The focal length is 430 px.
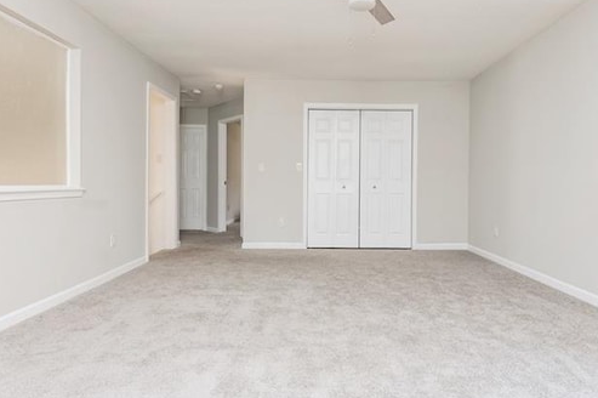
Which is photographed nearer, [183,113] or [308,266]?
[308,266]

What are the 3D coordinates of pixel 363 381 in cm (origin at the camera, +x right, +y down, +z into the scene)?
(30, 83, 198)

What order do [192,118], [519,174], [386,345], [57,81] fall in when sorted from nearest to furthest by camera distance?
1. [386,345]
2. [57,81]
3. [519,174]
4. [192,118]

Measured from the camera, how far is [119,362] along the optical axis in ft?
7.36

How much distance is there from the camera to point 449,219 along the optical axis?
6085 millimetres

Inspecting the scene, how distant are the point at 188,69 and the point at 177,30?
4.77 feet

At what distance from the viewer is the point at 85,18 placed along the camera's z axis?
12.2ft

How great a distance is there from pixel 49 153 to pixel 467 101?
514 cm

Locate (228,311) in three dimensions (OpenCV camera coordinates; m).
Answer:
(-0.49, 0.79, 3.11)

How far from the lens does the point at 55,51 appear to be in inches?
135

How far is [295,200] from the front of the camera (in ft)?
20.2

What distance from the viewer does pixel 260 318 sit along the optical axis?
2931 mm

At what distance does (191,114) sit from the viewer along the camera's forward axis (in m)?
8.25

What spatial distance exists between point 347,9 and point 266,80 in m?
2.76

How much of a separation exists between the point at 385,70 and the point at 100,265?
3944mm

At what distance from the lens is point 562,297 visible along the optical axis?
3354mm

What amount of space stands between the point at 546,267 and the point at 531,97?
5.46ft

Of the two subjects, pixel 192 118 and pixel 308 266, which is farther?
pixel 192 118

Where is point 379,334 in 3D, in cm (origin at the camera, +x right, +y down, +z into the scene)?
(49, 81, 259)

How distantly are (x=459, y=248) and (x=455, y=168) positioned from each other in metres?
1.15

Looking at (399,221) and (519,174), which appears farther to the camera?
(399,221)

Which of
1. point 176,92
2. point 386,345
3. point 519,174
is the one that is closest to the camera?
point 386,345

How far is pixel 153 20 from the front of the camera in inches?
152
